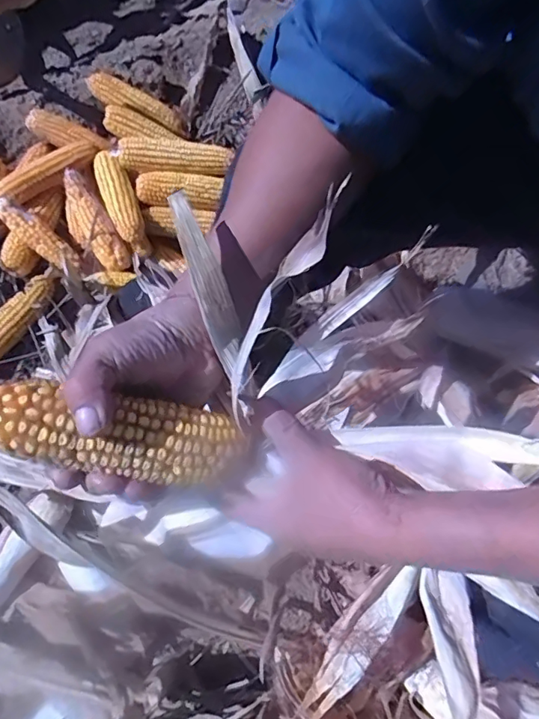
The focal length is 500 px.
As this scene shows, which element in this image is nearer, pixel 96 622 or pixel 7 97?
pixel 96 622

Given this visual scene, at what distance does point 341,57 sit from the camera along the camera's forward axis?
29.1cm

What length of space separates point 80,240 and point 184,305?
585 millimetres

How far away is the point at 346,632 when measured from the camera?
0.461m

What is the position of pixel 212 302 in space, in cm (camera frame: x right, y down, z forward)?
(-3.5, -3.5, 30.3)

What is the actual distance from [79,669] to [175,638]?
0.114m

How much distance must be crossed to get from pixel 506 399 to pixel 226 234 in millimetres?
536

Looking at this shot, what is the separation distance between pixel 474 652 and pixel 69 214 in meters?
0.804

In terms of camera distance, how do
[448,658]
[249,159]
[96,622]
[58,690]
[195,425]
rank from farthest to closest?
1. [96,622]
2. [58,690]
3. [448,658]
4. [249,159]
5. [195,425]

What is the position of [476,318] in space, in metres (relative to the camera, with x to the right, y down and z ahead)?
(0.306, -0.060, 0.737)

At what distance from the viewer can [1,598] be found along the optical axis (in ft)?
2.101

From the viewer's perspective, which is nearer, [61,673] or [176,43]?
[61,673]

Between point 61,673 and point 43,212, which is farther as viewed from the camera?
point 43,212

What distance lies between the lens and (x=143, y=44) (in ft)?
2.813

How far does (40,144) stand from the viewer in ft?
2.725

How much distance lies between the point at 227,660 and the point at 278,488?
431mm

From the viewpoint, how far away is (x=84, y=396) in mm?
255

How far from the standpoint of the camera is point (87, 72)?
858mm

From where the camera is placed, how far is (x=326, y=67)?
0.296 metres

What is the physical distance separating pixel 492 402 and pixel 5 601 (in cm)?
70.4

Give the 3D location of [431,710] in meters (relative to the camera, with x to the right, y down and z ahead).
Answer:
(0.165, 0.357, 0.507)

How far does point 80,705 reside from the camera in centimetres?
53.0

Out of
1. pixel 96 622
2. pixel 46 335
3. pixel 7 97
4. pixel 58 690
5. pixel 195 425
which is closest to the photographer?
pixel 195 425
